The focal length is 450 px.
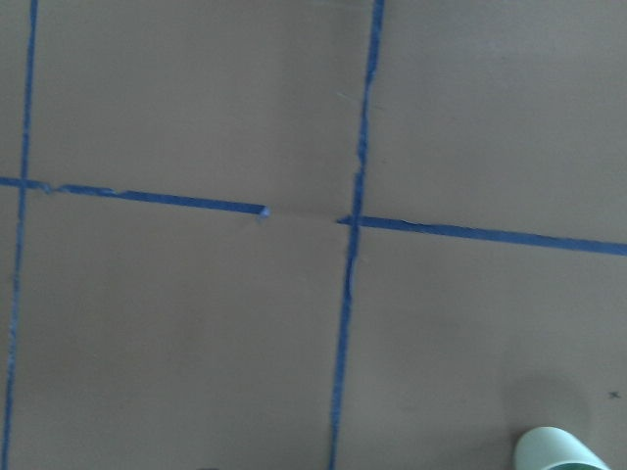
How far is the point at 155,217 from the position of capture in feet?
1.602

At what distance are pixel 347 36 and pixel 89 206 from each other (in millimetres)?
333

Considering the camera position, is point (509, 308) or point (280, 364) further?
point (280, 364)

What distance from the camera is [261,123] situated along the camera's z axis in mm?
457

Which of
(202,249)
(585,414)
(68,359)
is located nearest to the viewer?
(585,414)

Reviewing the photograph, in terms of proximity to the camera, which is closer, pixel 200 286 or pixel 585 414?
pixel 585 414

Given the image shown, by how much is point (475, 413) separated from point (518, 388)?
0.045 metres

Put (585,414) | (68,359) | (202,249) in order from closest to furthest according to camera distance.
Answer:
(585,414) < (202,249) < (68,359)

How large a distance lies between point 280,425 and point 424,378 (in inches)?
6.04

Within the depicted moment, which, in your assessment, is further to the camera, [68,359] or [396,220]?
[68,359]

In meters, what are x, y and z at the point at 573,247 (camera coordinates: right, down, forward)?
(0.223, 0.012, 0.390)

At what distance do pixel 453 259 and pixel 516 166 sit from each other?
99 mm

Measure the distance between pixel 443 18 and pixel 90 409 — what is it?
55.3 cm

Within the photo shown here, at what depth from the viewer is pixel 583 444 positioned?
15.40 inches

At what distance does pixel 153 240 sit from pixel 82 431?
239 mm

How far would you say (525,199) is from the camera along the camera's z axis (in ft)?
1.307

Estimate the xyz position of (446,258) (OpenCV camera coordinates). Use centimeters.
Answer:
(12.1, 2.3, 41.6)

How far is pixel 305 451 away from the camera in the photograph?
45.2 cm

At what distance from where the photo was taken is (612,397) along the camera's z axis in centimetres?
38.4

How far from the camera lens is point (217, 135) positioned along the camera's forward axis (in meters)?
0.469

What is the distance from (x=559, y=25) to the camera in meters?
0.389

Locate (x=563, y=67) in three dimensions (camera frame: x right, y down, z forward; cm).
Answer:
(21.4, -14.3, 38.9)

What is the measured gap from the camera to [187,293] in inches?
18.92
